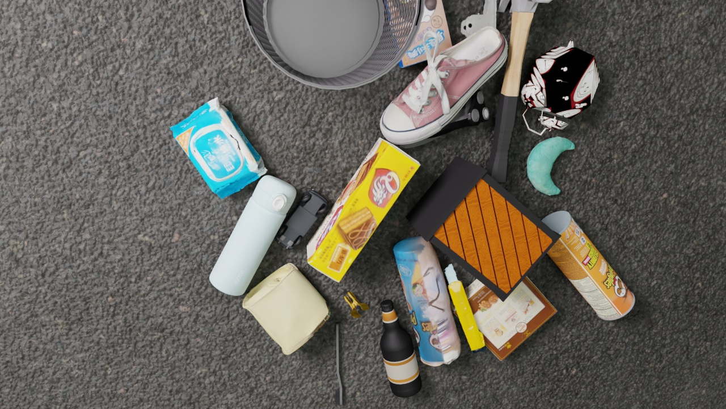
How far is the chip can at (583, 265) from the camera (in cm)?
95.3
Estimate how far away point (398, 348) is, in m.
0.921
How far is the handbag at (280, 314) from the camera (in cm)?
89.9
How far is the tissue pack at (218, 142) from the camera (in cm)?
82.7
